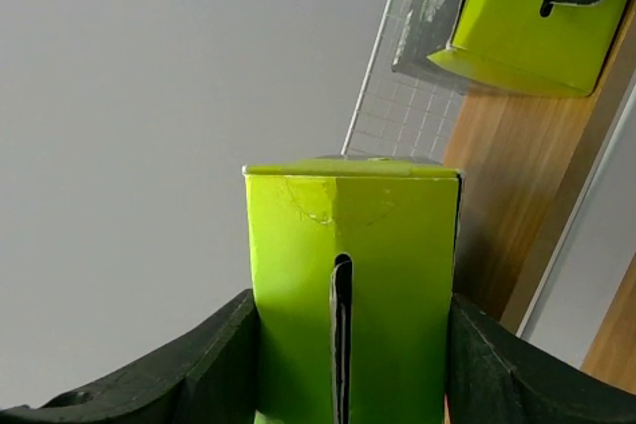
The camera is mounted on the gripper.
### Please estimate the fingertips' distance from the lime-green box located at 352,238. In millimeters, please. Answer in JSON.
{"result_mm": 41}

